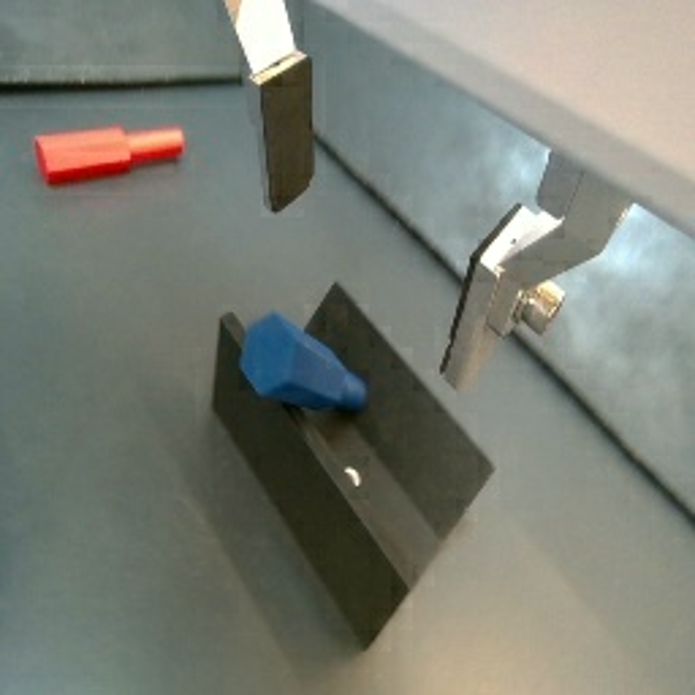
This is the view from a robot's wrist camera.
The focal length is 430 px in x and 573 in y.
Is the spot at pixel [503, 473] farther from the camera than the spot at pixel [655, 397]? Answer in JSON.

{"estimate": false}

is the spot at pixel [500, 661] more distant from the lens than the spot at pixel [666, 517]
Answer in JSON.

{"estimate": false}

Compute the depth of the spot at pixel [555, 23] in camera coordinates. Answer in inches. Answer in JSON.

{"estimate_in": 2.4}

